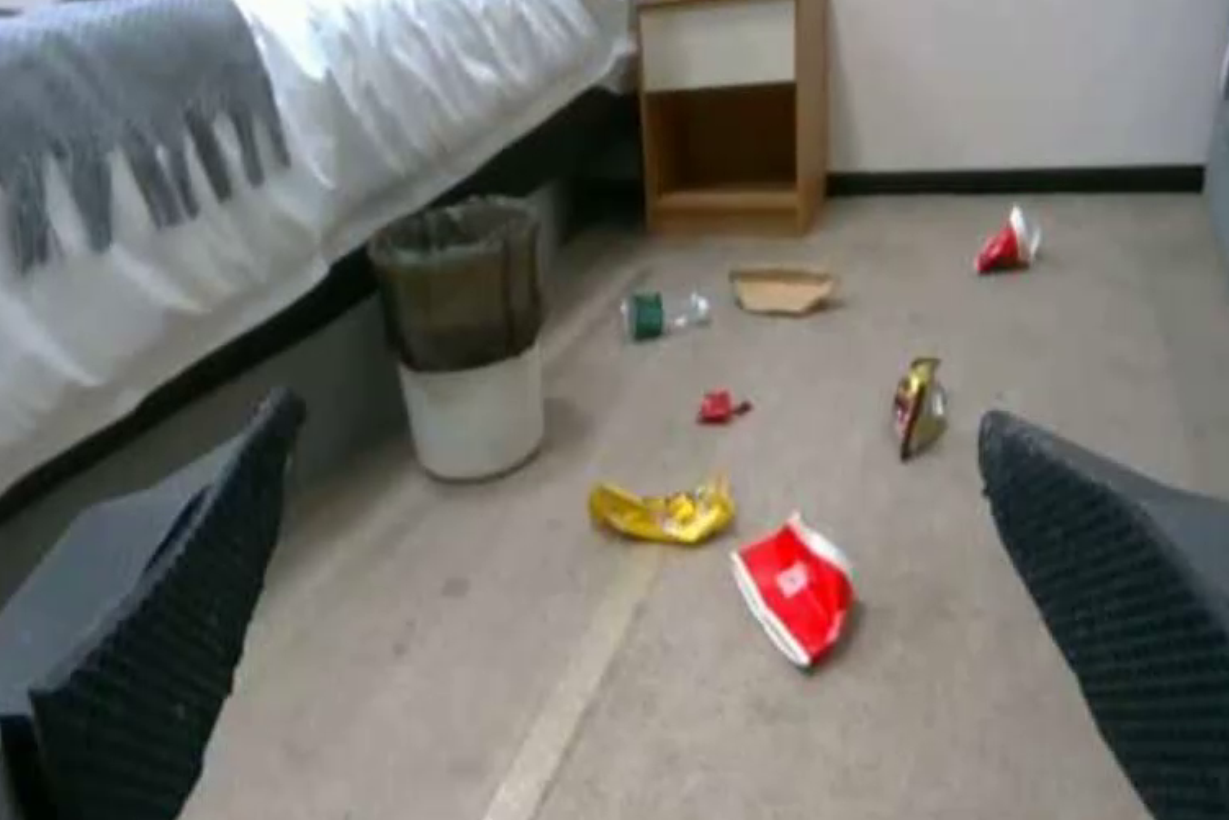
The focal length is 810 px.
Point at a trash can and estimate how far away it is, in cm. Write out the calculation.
Position in the image: (459, 267)
Edge pixels: (397, 357), (541, 325)
Span in the image = √((541 − 397)² + (357 − 325)²) = 148 px
True span ≈ 19.8 cm
Distance = focal length × true span / span in the image = 810 × 19.8 / 148 = 108.4 cm
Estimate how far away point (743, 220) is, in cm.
191.6
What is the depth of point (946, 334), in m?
1.353
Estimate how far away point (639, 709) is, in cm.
77.5
